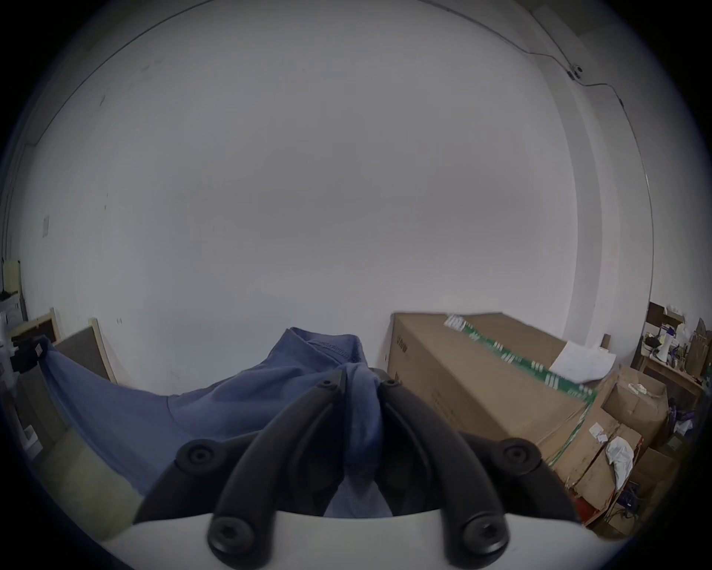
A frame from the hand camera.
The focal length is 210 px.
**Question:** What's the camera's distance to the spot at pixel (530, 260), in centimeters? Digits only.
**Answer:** 80.7

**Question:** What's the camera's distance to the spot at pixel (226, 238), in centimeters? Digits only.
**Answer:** 60.5

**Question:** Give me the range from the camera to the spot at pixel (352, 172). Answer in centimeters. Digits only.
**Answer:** 63.4

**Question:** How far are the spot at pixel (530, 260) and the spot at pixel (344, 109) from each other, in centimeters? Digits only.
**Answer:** 106.6

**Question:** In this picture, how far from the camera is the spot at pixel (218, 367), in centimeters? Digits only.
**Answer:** 67.2

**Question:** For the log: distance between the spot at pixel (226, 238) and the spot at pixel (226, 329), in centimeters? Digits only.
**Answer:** 32.1

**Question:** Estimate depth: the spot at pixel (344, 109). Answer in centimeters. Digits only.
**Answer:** 58.6

